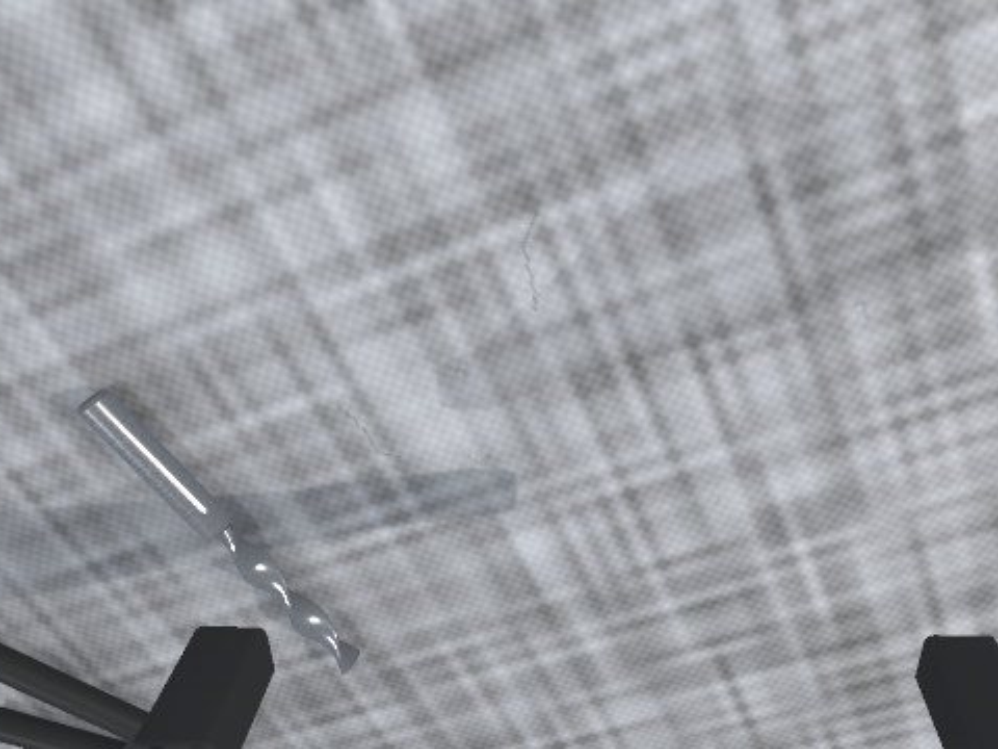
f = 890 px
> fingertips to the spot at [387, 710], full move in tool frame pls
43 millimeters to the left, 66 millimeters down and 48 millimeters forward
> By how much, and which way, is the drill bit at [206, 517] off to the side of the gripper?
66 millimeters to the left
> How far ahead of the fingertips is the drill bit at [206, 517], measured along the gripper's pointing direction?
approximately 42 millimeters
> lateral offset of the spot at [566, 123] from the gripper fingers?
4 millimeters to the left
> Tool tip moves 100 millimeters along its heading. Still short of the spot at [566, 123] afterwards? (Y/N)
N
> Looking at the wrist camera feed, what's the up/down separation between the spot at [566, 123] and the gripper's pointing line?
52 millimeters up
